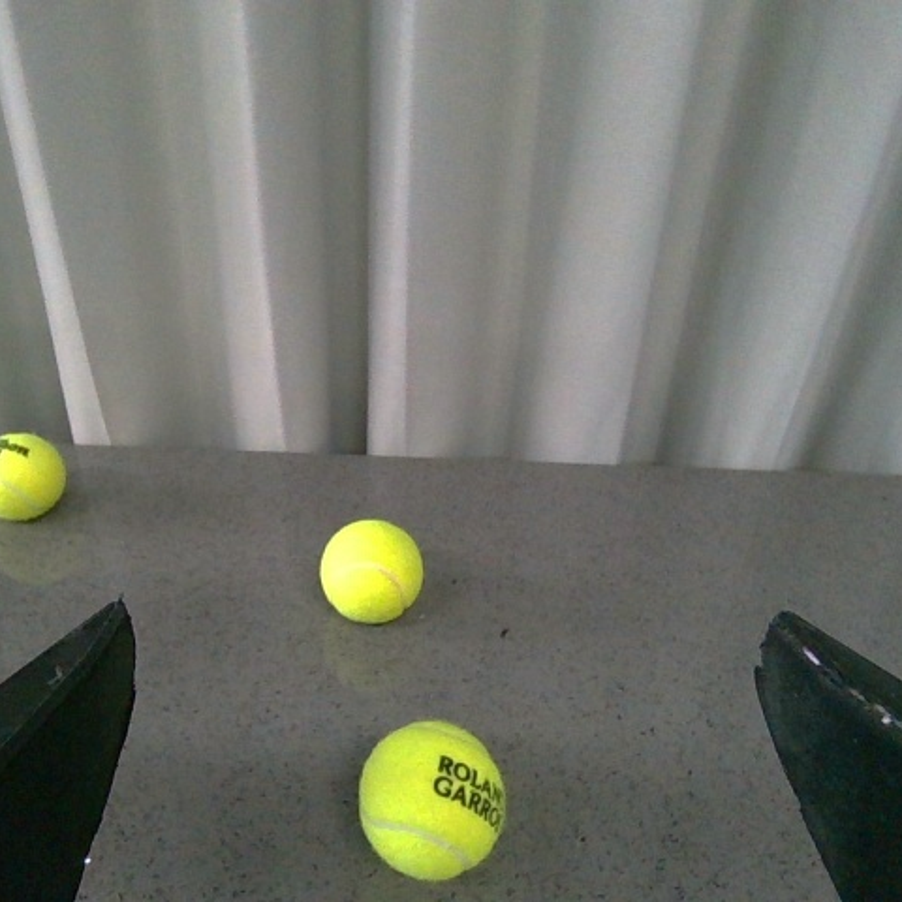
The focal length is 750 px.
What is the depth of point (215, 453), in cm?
71.2
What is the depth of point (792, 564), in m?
0.572
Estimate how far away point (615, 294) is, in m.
0.610
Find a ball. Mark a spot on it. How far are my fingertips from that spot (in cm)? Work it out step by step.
Where the fingertips would meet: pixel (431, 628), depth ≈ 10.0 cm
Ball: pixel (433, 790), depth ≈ 32.2 cm
Forward = object depth - fingertip depth = 32.2 - 10.0 = 22.2 cm
Right of the fingertips ≈ 1.8 cm
Down from the fingertips ≈ 12.0 cm
Total distance = √(forward² + right² + down²) = √(22.2² + 1.8² + 12.0²) = 25.3 cm
